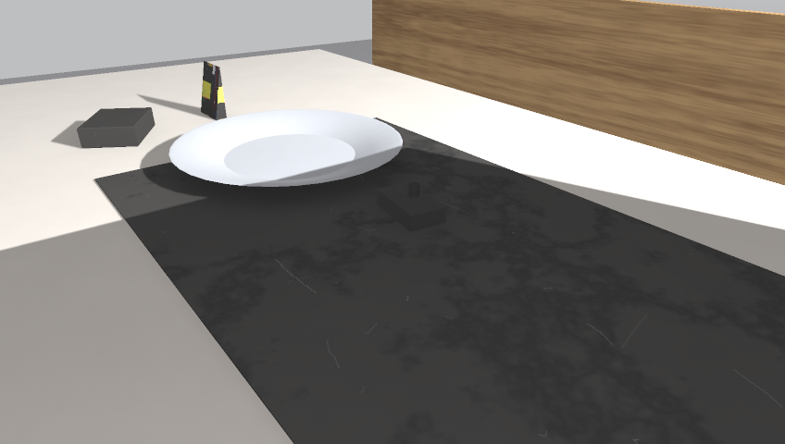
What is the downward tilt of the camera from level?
about 28 degrees
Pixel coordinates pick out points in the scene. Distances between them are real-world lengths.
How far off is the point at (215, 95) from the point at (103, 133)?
about 16 centimetres
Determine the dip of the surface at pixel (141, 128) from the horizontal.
about 89 degrees
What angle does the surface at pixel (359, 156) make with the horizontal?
about 17 degrees
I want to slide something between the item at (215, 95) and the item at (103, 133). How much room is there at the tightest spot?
about 7 centimetres
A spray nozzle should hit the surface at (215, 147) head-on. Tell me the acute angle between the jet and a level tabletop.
about 72 degrees
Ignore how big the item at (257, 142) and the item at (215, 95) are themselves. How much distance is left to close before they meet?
about 7 centimetres
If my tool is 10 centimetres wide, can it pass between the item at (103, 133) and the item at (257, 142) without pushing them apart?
no
